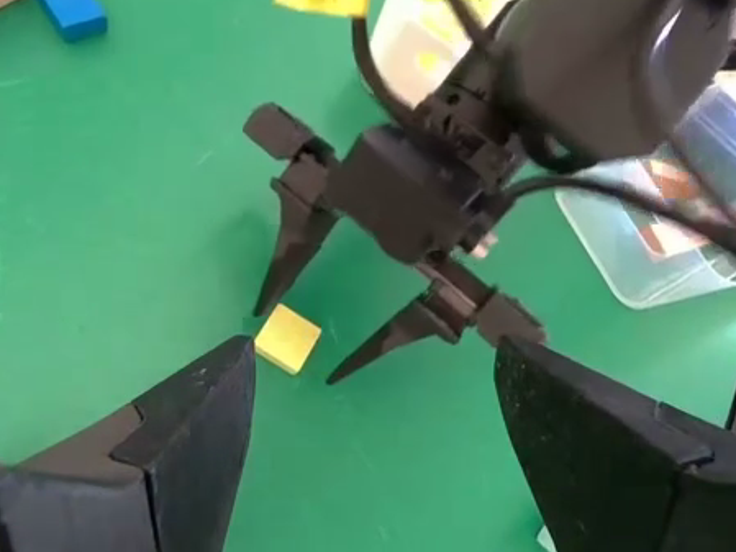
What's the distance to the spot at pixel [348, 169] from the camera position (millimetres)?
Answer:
210 mm
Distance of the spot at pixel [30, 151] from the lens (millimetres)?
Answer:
298 mm
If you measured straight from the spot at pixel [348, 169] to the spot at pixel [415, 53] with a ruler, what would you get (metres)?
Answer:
0.199 m
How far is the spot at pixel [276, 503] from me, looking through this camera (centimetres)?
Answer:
28.7 cm
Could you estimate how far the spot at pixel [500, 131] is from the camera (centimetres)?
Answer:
23.0 cm
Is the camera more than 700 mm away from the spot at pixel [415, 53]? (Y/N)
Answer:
N
